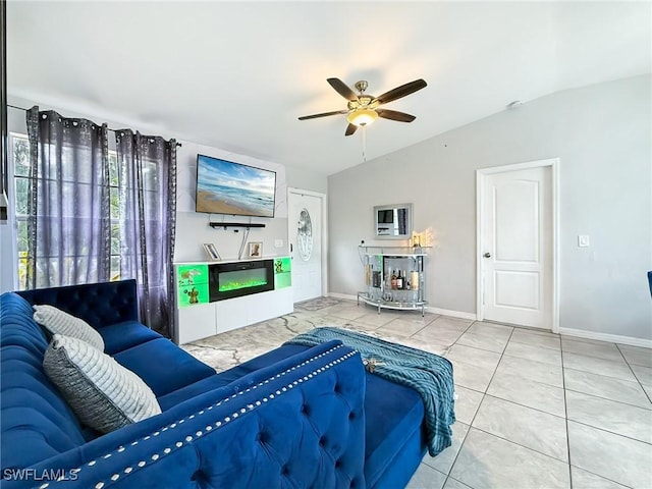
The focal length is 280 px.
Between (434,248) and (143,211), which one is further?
(434,248)

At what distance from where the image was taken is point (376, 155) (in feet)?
16.4

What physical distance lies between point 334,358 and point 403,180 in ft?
14.2

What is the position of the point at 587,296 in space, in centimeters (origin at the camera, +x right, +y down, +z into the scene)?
(318, 64, 341)

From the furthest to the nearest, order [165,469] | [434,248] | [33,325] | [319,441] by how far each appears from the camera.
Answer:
[434,248], [33,325], [319,441], [165,469]

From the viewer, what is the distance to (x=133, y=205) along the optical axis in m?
3.11

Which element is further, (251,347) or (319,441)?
(251,347)

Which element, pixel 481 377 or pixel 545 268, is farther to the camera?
pixel 545 268

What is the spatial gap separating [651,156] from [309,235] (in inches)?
185

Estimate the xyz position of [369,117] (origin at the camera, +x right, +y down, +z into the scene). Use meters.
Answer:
(0.43, -1.25, 2.76)

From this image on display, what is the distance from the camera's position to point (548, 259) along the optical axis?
12.0 feet

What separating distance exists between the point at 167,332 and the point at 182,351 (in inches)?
68.4

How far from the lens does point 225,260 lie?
3930 mm

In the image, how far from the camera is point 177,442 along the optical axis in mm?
510

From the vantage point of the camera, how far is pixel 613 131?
323 centimetres

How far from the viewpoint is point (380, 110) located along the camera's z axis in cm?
278

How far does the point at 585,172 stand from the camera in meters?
3.39

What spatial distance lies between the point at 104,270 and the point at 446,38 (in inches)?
156

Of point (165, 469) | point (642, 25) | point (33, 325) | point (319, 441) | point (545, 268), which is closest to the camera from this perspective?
point (165, 469)

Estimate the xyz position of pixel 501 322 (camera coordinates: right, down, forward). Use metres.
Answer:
(2.50, 1.11, 4.00)

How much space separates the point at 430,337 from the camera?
11.3 ft

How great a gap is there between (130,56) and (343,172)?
3.85m

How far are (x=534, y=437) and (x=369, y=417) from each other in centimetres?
131
